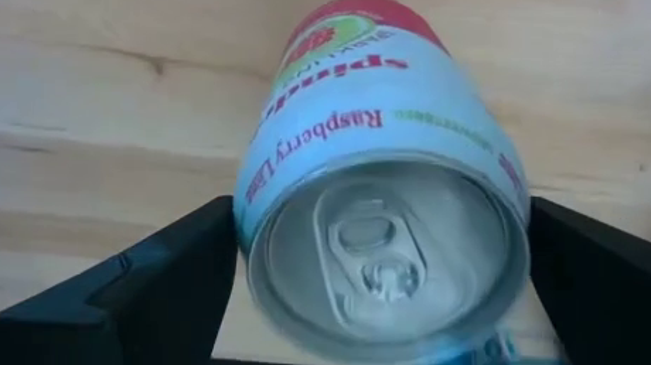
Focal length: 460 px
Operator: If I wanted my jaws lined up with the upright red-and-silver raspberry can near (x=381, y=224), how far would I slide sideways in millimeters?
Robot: left by 4
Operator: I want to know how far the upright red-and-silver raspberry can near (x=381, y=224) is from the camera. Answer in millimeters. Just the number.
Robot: 94
